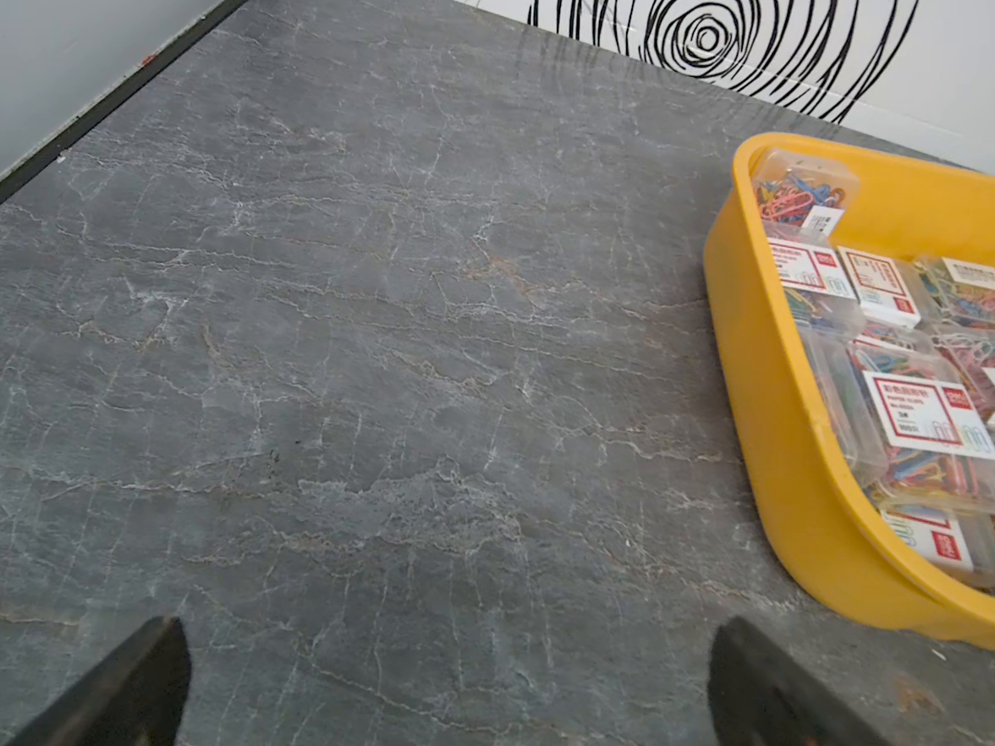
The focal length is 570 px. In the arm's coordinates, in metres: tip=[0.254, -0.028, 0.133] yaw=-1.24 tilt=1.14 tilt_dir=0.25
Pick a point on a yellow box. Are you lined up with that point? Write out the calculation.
Yellow box: at (920, 190)
Where the gripper would land if lowered straight down: (382, 716)
Error right in the image ~ 0.300 m
Error up in the image ~ 0.245 m
Image right, in the arm's axes = (cos(yaw), sin(yaw)) = (cos(-1.24), sin(-1.24)) = (0.325, -0.946)
Image up, in the arm's axes = (-sin(yaw), cos(yaw)) = (0.946, 0.325)
Move = error right * image right + error up * image up = 0.300 * (0.325, -0.946) + 0.245 * (0.946, 0.325) = (0.329, -0.204) m
Goal = tip + move = (0.254, -0.028) + (0.329, -0.204) = (0.583, -0.232) m
Length of the move = sqrt(0.329**2 + (-0.204)**2) = 0.387 m
Lined up (within 0.02 m)? 0.387 >= 0.02, so no
